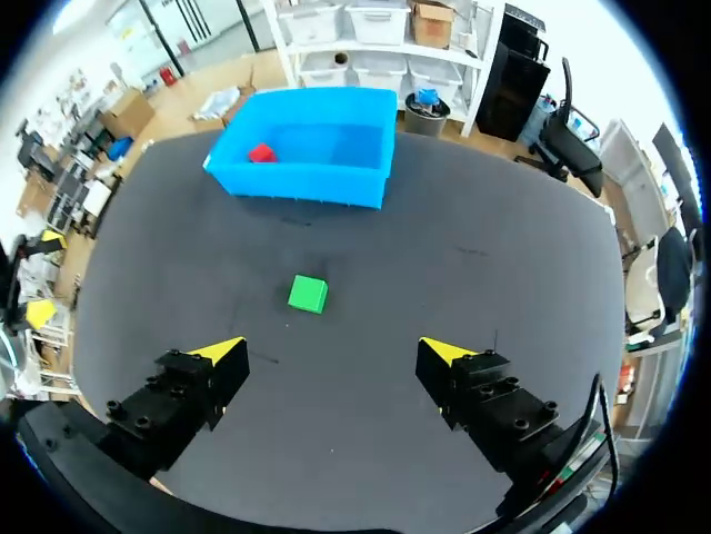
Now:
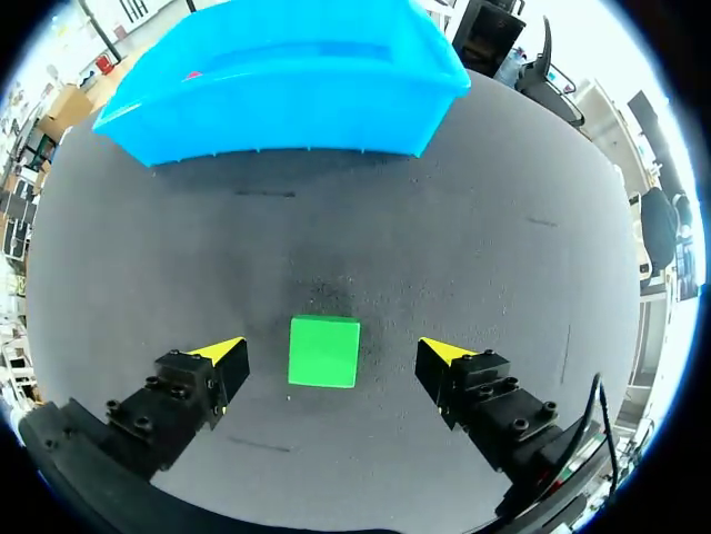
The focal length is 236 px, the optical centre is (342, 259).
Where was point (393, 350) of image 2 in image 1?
[347, 306]
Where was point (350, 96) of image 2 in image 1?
[338, 182]
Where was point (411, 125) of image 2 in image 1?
[371, 194]
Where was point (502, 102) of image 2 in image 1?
[463, 167]
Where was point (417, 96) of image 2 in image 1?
[368, 182]
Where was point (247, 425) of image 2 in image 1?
[263, 338]
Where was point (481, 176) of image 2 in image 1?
[421, 221]
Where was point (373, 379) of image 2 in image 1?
[334, 320]
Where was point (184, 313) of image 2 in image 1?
[247, 274]
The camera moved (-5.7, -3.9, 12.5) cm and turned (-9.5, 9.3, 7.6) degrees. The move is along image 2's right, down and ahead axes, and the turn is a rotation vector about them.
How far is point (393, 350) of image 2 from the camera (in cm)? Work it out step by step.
Match in image 1: (347, 306)
Lens distortion: too large to triangulate
Depth by eye ≈ 11.6 cm
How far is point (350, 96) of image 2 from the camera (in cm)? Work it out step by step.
Match in image 1: (338, 182)
Lens distortion: too large to triangulate
Depth by eye ≈ 9.0 cm
